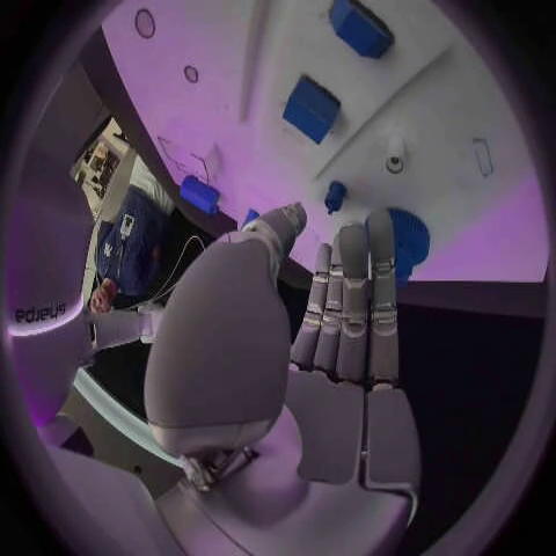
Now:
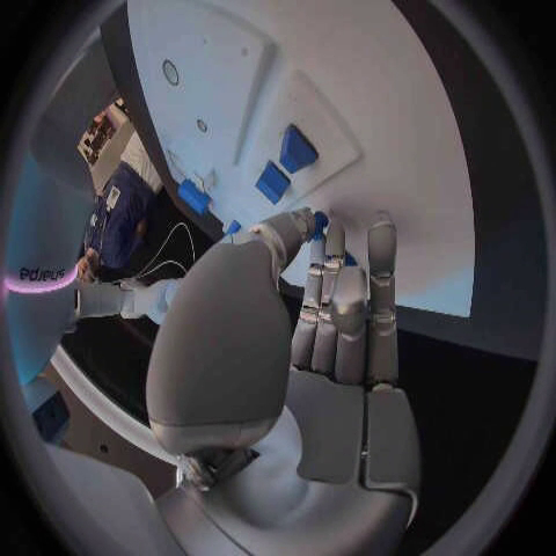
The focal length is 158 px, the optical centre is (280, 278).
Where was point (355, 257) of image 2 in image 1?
[427, 222]
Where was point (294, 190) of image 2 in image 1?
[348, 117]
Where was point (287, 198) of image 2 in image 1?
[332, 139]
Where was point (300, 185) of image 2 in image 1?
[360, 104]
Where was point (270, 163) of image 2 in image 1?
[304, 79]
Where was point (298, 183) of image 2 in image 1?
[356, 101]
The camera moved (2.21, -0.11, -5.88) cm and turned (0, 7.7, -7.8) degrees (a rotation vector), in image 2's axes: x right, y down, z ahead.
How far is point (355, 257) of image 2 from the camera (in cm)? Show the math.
Match in image 1: (427, 222)
Lens distortion: too large to triangulate
Depth by eye ≈ 15.8 cm
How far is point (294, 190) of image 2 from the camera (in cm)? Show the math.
Match in image 1: (348, 117)
Lens distortion: too large to triangulate
Depth by eye ≈ 12.4 cm
